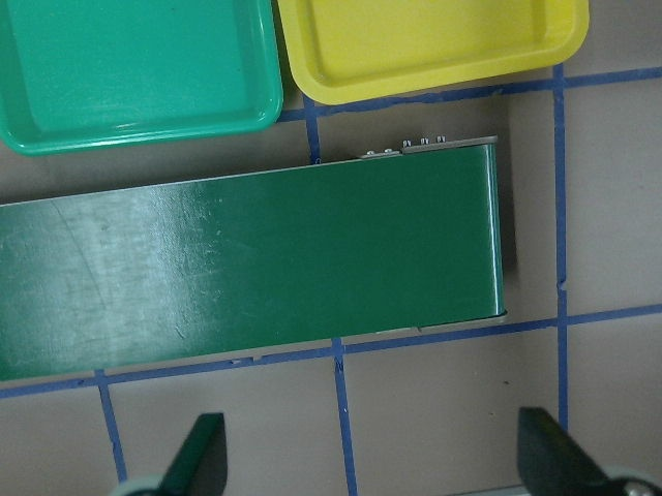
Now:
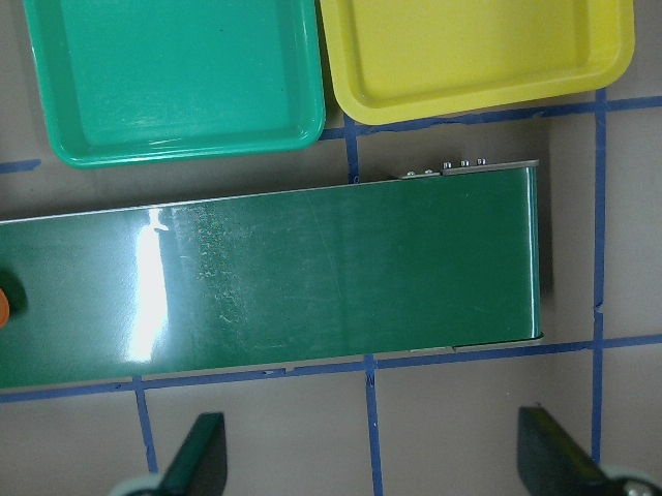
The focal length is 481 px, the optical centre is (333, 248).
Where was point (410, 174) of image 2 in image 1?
[370, 153]
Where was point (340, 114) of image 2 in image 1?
[298, 95]
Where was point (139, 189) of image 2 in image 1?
[93, 177]
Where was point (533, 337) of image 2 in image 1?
[497, 314]
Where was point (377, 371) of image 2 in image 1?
[345, 356]
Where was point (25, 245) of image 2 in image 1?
out of view
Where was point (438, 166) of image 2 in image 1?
[397, 145]
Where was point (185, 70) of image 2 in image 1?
[137, 52]
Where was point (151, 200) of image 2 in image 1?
[107, 188]
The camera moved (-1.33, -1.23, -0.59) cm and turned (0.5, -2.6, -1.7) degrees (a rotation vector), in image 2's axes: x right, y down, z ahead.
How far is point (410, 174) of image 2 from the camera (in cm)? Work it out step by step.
In image 1: (370, 153)
Lens distortion: small
Without the rotation = (370, 153) rotated by (-0.5, 2.6, 1.7) degrees = (395, 158)
Disparity in y = 158 − 174 = -16 px
Pixels from centre = 158 − 248 = -90 px
Depth = (focal length × move down − pixels from centre × move ahead) / disparity = (481 × (-1.23) − (-90) × (-0.59)) / (-16) = (-591.63 − 53.1) / (-16) = -644.73 / (-16) = 40.3 cm
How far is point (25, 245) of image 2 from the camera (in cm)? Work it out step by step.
In image 1: out of view, so can't triangulate
Estimated depth ≈ 40.9 cm
